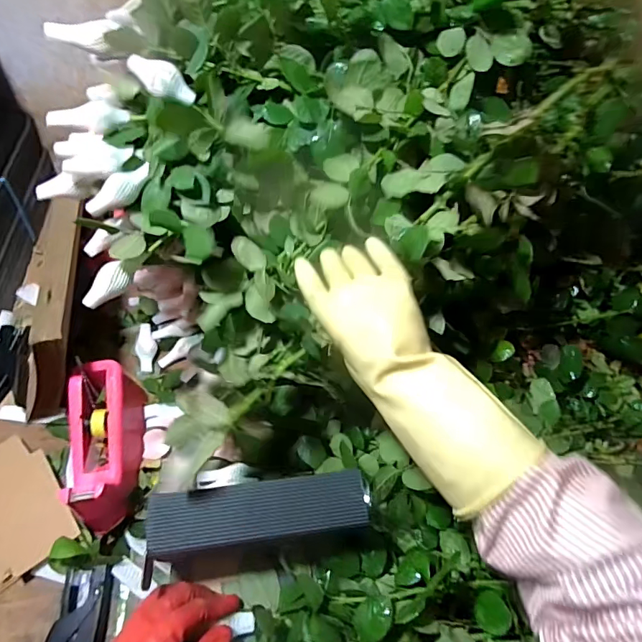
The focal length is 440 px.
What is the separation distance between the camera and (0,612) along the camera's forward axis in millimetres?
523

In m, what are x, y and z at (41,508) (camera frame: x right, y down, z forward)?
(-0.368, 0.247, 0.578)

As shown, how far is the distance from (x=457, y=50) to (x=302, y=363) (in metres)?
0.431

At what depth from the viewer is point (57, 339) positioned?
1.670ft

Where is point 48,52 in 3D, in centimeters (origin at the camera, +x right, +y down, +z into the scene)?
(-46.3, -45.6, 74.6)

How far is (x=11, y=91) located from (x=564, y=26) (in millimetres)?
889

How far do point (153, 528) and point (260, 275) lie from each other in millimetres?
271

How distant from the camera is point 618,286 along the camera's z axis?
2.341ft

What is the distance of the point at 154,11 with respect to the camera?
1.642 feet

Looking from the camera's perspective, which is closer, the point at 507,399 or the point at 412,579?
the point at 412,579

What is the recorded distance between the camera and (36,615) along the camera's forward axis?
522mm

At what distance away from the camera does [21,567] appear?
0.546 m

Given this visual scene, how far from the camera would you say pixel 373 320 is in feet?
1.317

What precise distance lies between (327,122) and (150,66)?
203 millimetres

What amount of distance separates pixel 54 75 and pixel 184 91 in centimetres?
45.4

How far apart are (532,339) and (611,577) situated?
1.636 feet

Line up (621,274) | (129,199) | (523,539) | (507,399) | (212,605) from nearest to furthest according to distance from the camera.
1. (523,539)
2. (212,605)
3. (129,199)
4. (507,399)
5. (621,274)

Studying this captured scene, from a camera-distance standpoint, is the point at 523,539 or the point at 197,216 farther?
the point at 197,216

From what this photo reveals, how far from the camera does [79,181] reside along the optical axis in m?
0.484

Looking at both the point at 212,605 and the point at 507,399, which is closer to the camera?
the point at 212,605

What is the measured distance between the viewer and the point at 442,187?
48.7 centimetres

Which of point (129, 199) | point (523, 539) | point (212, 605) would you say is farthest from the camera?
point (129, 199)

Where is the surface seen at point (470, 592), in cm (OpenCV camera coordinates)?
(15.9, 28.7, 46.5)
